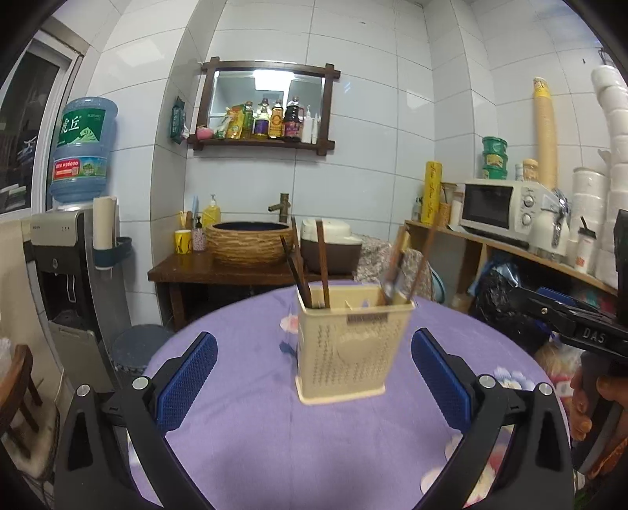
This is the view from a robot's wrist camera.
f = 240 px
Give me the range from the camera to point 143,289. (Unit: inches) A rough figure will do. roughly 32 in
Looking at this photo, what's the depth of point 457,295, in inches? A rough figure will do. roughly 44 in
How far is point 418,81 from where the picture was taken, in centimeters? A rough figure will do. roughly 116 cm
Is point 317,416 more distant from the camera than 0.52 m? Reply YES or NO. NO
